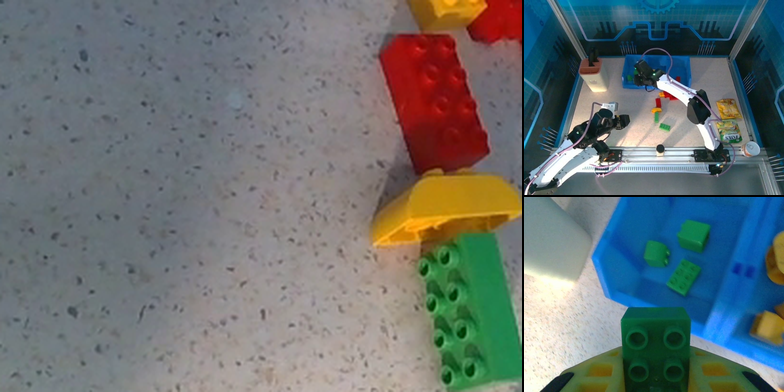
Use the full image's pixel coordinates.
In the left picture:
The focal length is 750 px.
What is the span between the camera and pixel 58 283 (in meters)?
0.268

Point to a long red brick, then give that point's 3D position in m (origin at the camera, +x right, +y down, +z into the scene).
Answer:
[435,100], at (0.079, -0.043, 0.342)

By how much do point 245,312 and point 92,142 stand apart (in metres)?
0.088

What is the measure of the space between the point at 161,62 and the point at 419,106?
0.117 meters

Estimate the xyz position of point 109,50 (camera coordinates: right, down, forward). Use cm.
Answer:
(-6.0, -5.8, 31.5)

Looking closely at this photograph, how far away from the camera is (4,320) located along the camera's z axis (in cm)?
25.6

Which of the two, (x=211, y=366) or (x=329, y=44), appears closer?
(x=211, y=366)

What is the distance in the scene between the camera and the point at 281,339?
292mm

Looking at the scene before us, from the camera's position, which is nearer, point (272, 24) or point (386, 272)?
point (386, 272)

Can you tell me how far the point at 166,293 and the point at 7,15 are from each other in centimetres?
12.4

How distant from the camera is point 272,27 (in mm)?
352

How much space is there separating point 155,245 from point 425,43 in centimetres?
16.1

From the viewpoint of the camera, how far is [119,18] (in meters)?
0.323

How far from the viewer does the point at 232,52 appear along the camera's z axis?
0.338 metres

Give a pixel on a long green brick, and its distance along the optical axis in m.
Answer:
(471, 311), 0.299 m

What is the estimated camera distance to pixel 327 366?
11.58 inches

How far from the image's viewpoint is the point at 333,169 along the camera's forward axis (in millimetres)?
334

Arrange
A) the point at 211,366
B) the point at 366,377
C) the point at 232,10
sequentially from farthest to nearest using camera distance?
the point at 232,10, the point at 366,377, the point at 211,366

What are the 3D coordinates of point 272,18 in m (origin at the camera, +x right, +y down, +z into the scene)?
(0.006, -0.080, 0.354)
